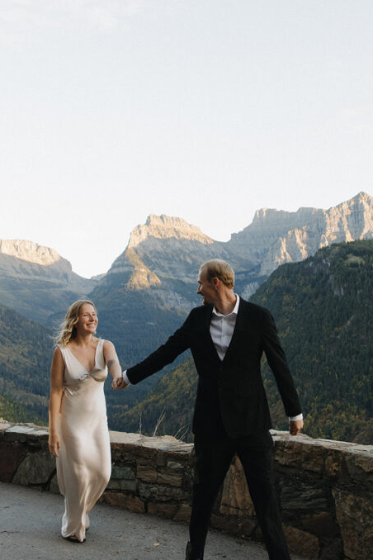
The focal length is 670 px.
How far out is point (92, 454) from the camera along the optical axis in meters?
5.79

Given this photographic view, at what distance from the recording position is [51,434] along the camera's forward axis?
5743 millimetres

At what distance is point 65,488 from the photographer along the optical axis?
5812 millimetres

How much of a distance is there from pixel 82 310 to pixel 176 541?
6.86 feet

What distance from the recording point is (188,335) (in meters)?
4.83

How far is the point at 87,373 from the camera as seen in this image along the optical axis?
19.0 ft

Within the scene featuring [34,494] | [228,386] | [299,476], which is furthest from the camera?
[34,494]

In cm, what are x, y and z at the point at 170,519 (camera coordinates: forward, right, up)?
(643, -15, -223)

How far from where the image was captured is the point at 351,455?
5178 millimetres

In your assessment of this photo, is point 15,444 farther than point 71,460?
Yes

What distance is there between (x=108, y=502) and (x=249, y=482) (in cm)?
273

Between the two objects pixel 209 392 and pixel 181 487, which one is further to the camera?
pixel 181 487

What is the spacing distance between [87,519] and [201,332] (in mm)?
2232

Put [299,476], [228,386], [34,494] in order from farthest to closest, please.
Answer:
[34,494]
[299,476]
[228,386]

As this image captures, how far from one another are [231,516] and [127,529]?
929 millimetres

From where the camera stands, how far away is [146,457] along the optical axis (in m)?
6.65

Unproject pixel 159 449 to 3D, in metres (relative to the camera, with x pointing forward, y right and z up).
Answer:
(6.55, -0.25, -1.62)

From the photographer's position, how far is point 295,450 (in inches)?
218

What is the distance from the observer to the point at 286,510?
18.3 feet

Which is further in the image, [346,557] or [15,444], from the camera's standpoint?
[15,444]

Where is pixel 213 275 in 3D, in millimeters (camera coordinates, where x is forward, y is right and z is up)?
(4720, 190, 28)

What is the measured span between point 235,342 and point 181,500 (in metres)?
2.44

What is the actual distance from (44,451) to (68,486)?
1916 millimetres
